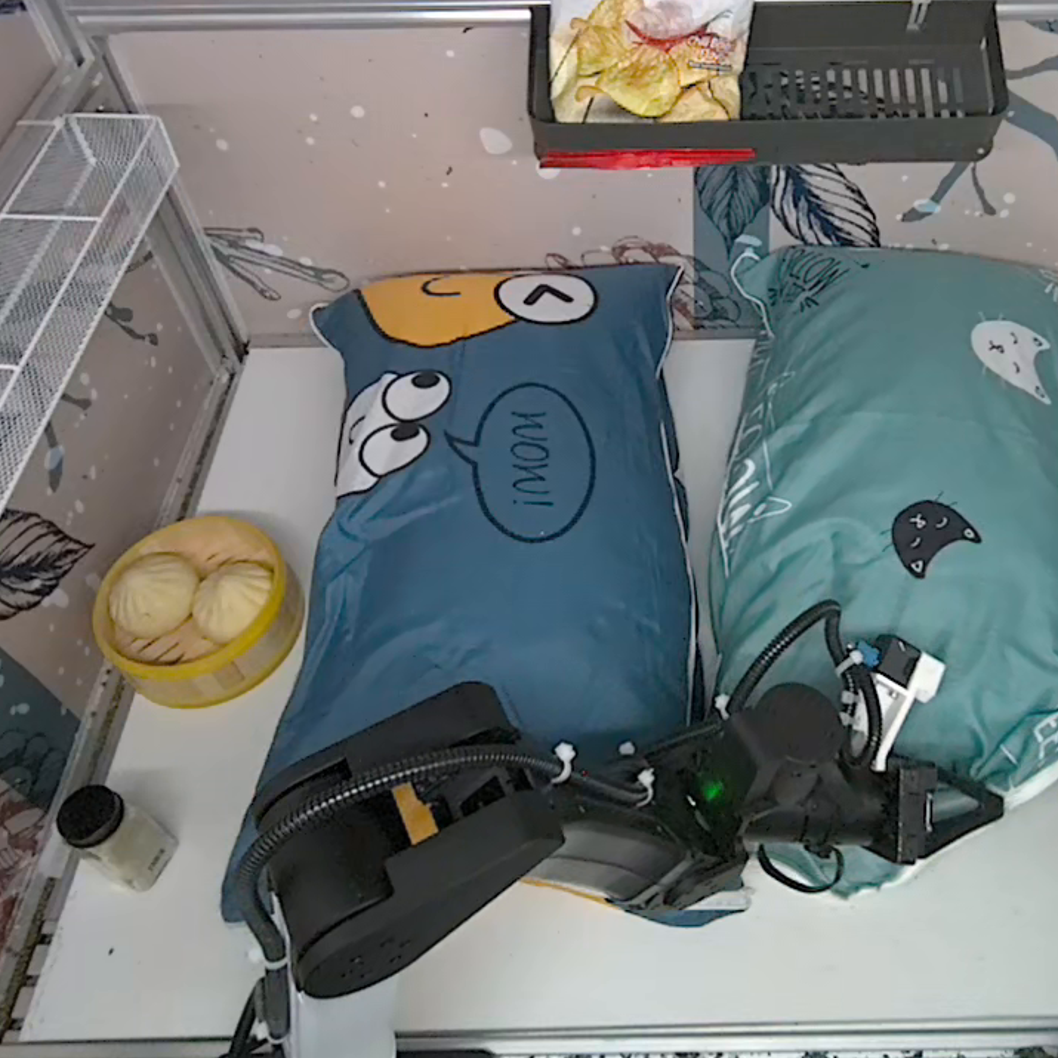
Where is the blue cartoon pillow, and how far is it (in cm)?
(497, 508), 90.1 cm
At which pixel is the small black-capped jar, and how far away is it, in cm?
(117, 842), 78.8 cm
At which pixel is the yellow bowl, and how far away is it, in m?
(201, 610), 0.945 m
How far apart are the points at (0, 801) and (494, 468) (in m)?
0.480
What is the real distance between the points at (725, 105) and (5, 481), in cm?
60.8
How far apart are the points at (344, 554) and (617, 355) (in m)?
0.319
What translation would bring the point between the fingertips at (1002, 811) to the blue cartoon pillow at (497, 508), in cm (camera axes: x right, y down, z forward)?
-38.3, -20.6, 13.3
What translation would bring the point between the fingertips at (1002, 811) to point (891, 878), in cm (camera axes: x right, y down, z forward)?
-6.8, 7.1, 5.7
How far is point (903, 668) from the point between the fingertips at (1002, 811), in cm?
12.6
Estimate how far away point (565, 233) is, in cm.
118.0
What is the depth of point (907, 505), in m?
0.883
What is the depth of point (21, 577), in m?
0.923
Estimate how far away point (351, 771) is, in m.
0.504
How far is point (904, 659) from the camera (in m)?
0.764
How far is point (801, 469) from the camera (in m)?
0.932
